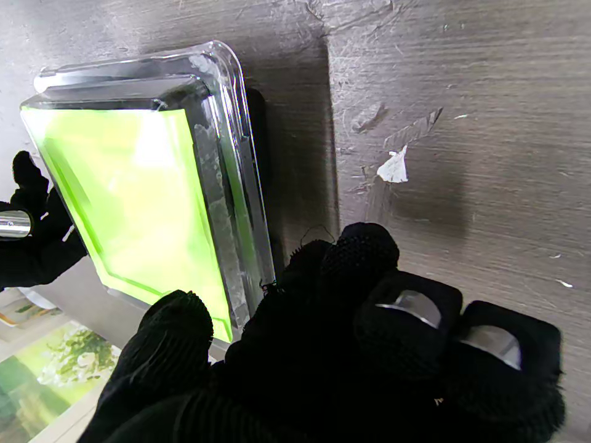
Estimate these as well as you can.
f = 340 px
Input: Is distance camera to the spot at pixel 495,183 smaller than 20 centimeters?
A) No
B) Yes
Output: B) Yes
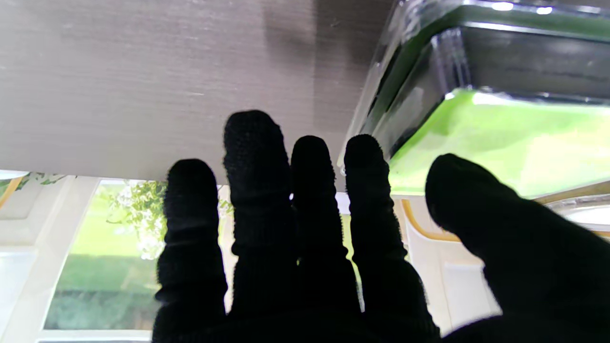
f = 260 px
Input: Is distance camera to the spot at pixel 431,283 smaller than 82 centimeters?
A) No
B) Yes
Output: B) Yes
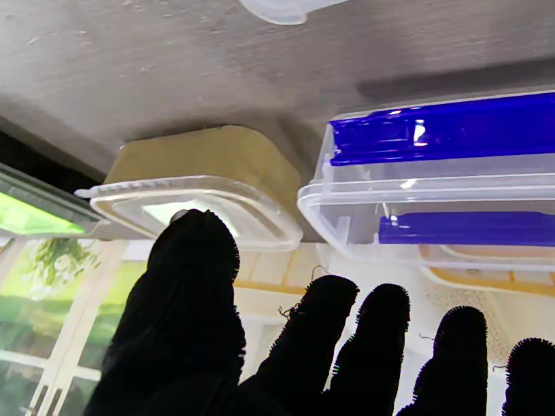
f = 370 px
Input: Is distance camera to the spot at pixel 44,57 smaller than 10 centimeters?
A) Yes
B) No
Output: B) No
